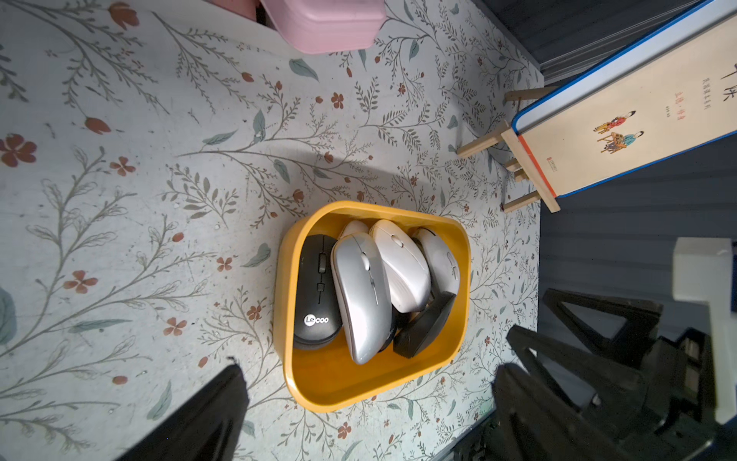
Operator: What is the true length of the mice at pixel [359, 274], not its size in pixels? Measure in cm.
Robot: Approximately 10.3 centimeters.
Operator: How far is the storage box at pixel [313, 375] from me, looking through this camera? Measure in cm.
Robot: Somewhere near 24.3 centimeters.
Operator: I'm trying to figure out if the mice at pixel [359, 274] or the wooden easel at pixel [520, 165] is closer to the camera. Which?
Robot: The mice is nearer the lens.
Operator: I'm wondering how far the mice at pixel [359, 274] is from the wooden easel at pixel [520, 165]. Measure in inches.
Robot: Around 14.0 inches.
